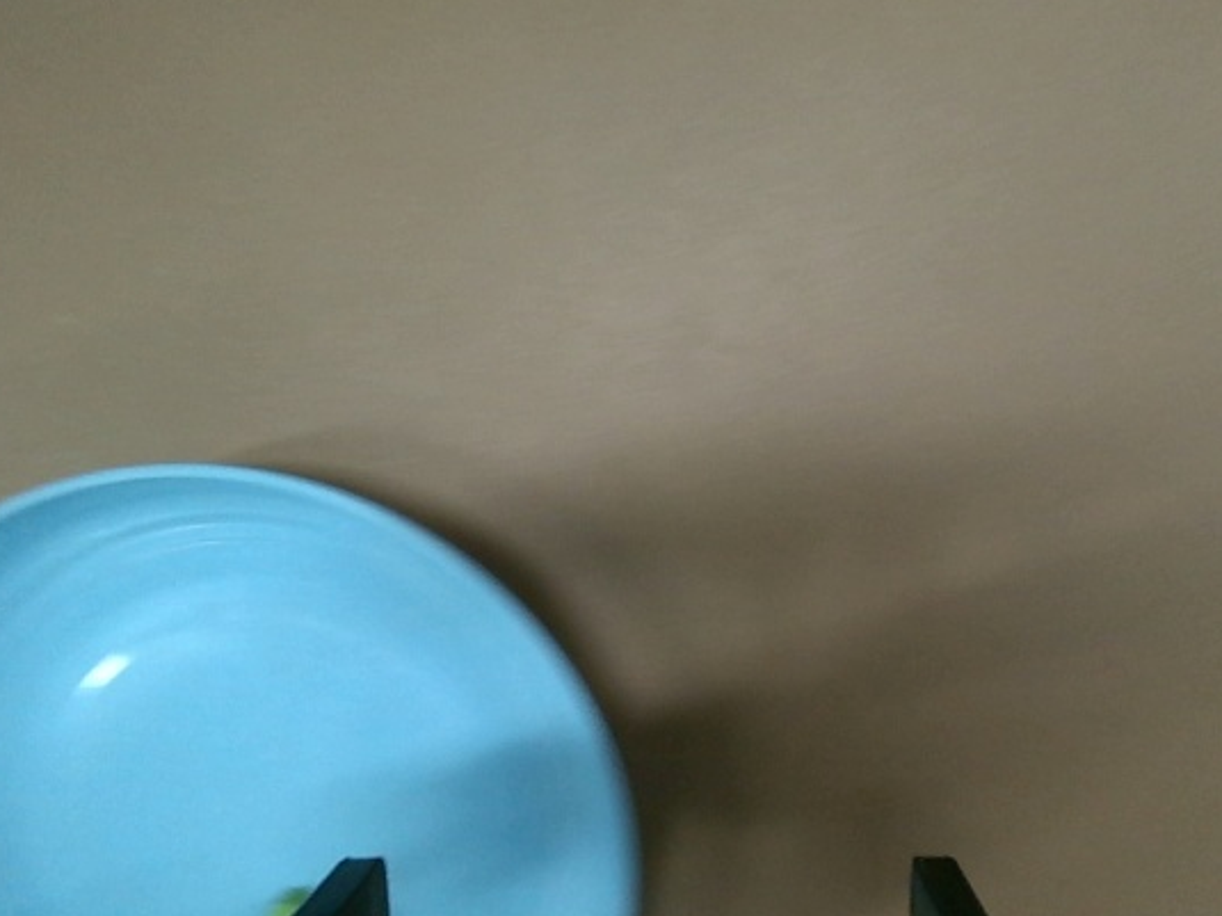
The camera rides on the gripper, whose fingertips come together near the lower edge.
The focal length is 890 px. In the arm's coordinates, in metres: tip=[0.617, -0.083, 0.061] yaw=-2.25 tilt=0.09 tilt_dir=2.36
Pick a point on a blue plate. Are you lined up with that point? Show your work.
Blue plate: pixel (247, 681)
Spot straight below the gripper: (671, 734)
Gap right in the image ≈ -0.108 m
Gap up in the image ≈ 0.017 m
Image right, in the arm's axes = (cos(yaw), sin(yaw)) = (cos(-2.25), sin(-2.25)) = (-0.628, -0.778)
Image up, in the arm's axes = (-sin(yaw), cos(yaw)) = (0.778, -0.628)
Move = gap right × image right + gap up × image up = -0.108 × (-0.628, -0.778) + 0.017 × (0.778, -0.628) = (0.081, 0.073) m
Target = tip + move = (0.617, -0.083) + (0.081, 0.073) = (0.698, -0.010) m
Distance to move = √(0.081² + 0.073²) = 0.109 m
Lined up (within 0.02 m)? 0.109 ≥ 0.02, so no
